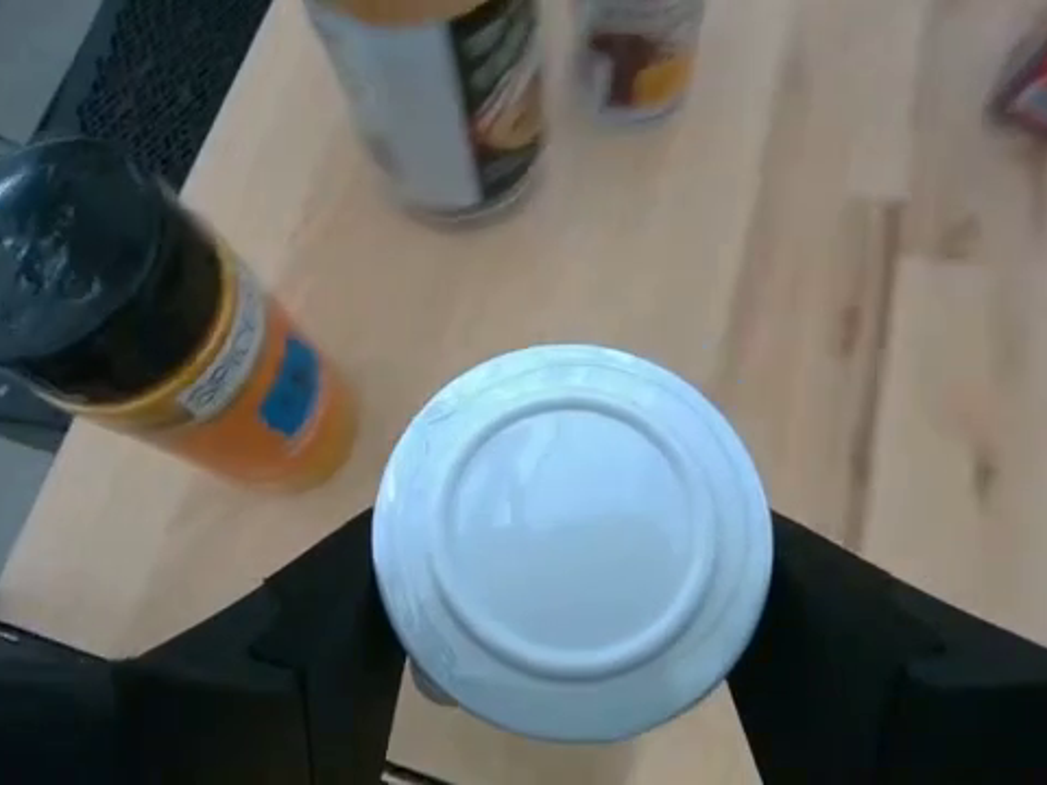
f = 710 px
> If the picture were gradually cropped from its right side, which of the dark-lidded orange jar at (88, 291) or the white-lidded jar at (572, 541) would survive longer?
the dark-lidded orange jar
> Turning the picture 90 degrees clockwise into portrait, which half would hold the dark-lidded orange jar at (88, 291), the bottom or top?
top
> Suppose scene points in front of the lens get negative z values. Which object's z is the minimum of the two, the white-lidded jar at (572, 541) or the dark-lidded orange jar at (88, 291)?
the dark-lidded orange jar
